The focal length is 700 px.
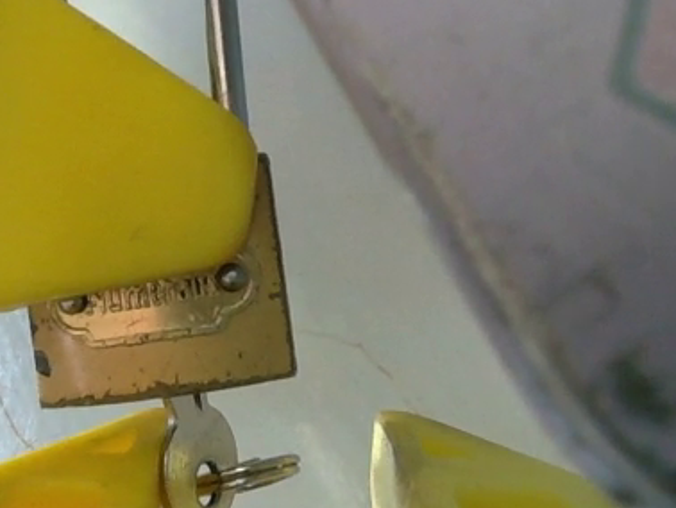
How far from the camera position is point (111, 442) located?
8.1cm

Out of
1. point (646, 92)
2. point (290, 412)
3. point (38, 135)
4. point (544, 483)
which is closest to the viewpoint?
point (38, 135)

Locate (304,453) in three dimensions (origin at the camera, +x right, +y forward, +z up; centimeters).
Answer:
(-0.6, 12.3, -3.4)

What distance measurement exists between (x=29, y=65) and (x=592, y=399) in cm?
8.8

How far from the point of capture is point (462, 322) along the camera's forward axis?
11.6cm

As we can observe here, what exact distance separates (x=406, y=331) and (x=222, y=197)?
5.6cm

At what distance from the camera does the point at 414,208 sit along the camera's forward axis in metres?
0.123

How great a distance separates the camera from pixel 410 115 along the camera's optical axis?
127mm

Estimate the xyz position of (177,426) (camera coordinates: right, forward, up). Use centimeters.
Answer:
(-1.9, 8.4, -2.0)

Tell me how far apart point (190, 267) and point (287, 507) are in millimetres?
67

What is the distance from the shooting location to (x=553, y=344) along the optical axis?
0.359 ft

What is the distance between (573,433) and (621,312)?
1.9 centimetres

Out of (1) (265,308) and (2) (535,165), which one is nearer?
(1) (265,308)

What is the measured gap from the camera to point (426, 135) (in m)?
0.124

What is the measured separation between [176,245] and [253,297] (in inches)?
0.60

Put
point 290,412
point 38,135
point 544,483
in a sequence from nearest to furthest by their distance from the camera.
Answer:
1. point 38,135
2. point 544,483
3. point 290,412

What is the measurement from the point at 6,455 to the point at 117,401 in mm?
93

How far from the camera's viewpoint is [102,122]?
6.0 cm

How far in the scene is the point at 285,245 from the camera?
13.4 centimetres

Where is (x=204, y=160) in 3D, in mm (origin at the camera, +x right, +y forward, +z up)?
(-14, 70, 10)

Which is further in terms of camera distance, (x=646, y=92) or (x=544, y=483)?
(x=646, y=92)

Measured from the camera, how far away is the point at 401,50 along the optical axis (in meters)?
0.129

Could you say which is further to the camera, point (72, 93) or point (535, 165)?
point (535, 165)
